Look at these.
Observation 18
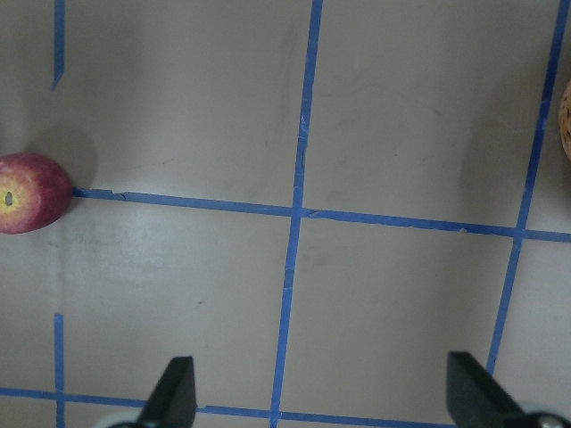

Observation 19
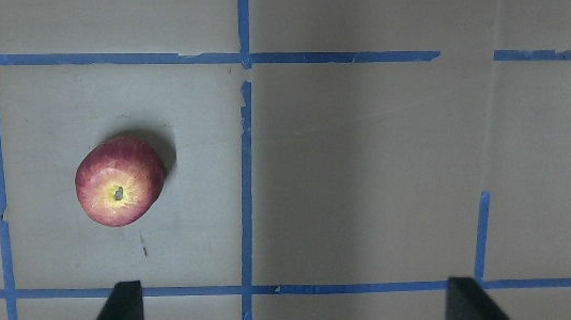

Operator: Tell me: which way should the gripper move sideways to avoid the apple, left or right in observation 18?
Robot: Right
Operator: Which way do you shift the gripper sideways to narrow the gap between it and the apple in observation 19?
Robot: Left
